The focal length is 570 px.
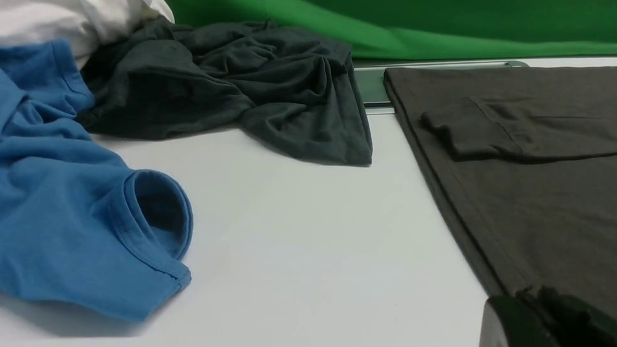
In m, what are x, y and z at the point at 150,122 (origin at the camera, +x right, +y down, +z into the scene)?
(-0.135, -0.044, 0.497)

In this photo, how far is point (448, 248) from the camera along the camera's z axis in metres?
0.370

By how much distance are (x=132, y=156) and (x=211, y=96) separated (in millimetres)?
84

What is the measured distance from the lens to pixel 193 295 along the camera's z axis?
0.334 meters

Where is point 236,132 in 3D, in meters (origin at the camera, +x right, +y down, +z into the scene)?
(-0.063, -0.036, 0.508)

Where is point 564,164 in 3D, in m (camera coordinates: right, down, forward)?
(0.202, -0.007, 0.455)

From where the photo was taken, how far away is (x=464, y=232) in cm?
38.3

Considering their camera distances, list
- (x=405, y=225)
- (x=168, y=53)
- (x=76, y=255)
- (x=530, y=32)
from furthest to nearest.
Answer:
(x=530, y=32) → (x=168, y=53) → (x=405, y=225) → (x=76, y=255)

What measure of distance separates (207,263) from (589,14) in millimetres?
524

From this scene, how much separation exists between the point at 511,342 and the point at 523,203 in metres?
0.336

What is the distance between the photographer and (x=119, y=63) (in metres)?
0.494

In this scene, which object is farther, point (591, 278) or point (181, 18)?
point (181, 18)

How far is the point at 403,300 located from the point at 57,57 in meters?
0.348

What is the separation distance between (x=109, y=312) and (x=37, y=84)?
25.3cm

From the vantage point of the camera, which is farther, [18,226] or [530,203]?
[530,203]

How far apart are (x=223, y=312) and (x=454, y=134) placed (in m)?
0.255

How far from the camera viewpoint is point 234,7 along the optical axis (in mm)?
591

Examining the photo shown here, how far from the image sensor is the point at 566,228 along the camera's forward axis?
0.385 meters

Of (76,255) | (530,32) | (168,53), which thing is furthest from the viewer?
(530,32)

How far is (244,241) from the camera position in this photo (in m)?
0.377

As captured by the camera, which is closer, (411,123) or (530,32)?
(411,123)

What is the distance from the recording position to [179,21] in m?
0.599

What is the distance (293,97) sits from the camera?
0.527 meters
